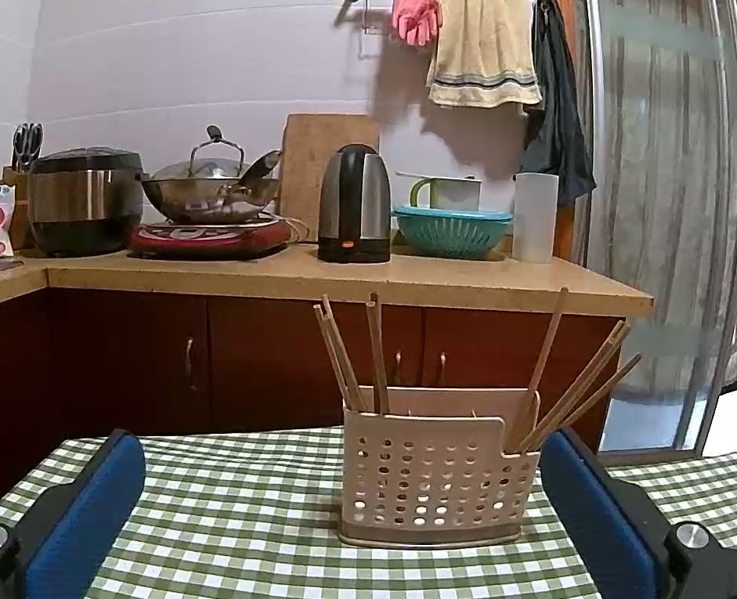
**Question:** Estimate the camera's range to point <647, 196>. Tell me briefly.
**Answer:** Roughly 1.52 m from the viewpoint.

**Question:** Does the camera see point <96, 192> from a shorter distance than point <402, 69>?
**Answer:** yes

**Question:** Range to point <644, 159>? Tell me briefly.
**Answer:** Estimated at 1.50 m.

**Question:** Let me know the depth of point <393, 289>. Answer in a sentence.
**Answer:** It's about 0.76 m away.

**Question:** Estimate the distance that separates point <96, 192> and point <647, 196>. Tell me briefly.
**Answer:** About 1.72 m, straight-line.

